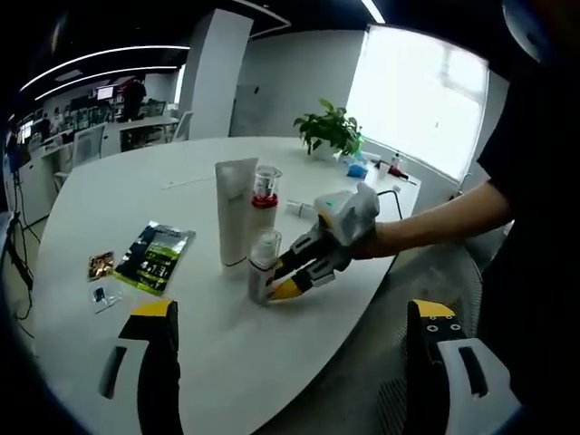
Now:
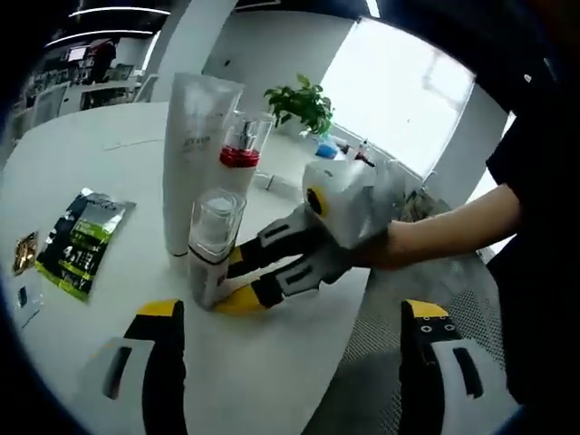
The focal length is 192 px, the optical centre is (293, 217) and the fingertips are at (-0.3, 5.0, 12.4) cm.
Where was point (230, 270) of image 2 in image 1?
[276, 273]
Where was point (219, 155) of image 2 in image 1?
[251, 203]
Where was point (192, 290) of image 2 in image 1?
[250, 289]
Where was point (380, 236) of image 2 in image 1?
[367, 235]
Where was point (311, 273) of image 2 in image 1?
[328, 265]
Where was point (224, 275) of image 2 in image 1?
[272, 277]
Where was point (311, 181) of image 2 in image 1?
[319, 210]
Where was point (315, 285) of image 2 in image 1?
[331, 271]
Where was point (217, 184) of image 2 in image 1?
[253, 221]
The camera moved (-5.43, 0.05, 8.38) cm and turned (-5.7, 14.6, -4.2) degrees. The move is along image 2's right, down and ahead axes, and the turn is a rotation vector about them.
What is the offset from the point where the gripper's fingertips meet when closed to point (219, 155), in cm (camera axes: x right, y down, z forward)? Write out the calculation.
Match in image 1: (251, 203)
Lens distortion: too large to triangulate
Depth ≈ 13.9 cm
Right of the camera ≈ -5.9 cm
Down from the camera ≈ -4.9 cm
From the fingertips = (right, down, depth) - fingertips = (-5.9, -4.9, 13.9) - (-0.3, 5.0, 12.4) = (-5.6, -9.9, 1.5) cm
Between the fingers? no
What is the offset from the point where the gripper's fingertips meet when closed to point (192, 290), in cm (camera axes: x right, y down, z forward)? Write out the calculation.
Match in image 1: (250, 289)
Lens distortion: too large to triangulate
Depth ≈ 14.8 cm
Right of the camera ≈ -9.2 cm
Down from the camera ≈ 6.6 cm
From the fingertips = (right, down, depth) - fingertips = (-9.2, 6.6, 14.8) - (-0.3, 5.0, 12.4) = (-8.9, 1.6, 2.4) cm
Between the fingers? no
